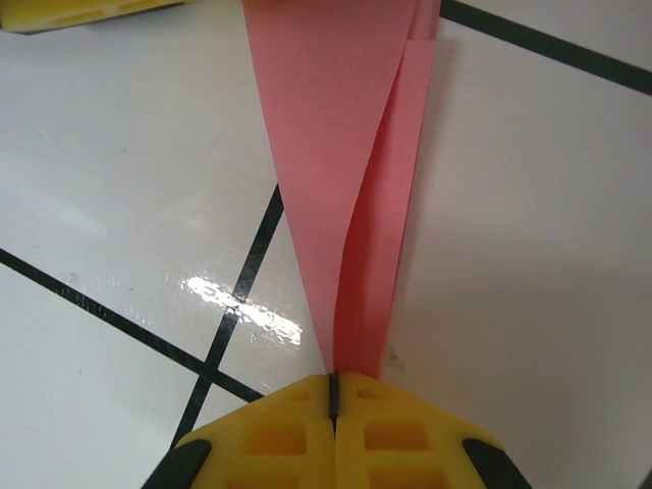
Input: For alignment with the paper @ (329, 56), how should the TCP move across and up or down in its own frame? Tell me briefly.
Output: Shift 0.1 cm to the left and 7.1 cm up.
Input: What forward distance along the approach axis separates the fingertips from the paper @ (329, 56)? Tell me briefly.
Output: About 2.4 cm.
